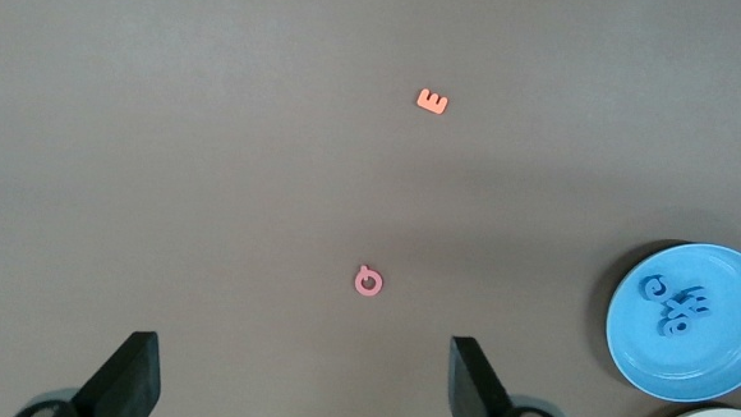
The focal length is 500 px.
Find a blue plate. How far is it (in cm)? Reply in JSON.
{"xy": [673, 314], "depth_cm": 59.3}
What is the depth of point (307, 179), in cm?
60.0
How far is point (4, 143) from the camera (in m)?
0.609
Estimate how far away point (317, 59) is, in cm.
58.0
